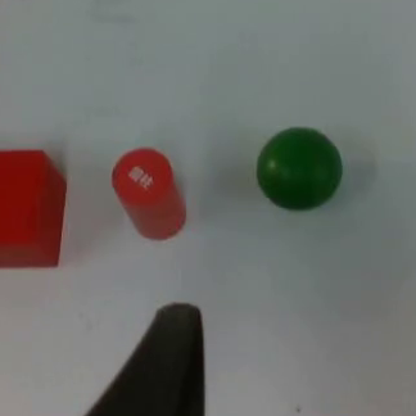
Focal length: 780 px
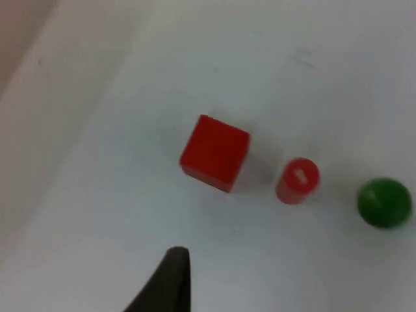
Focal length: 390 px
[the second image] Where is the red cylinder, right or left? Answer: Right.
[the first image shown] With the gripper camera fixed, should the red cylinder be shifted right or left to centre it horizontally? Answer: Right.
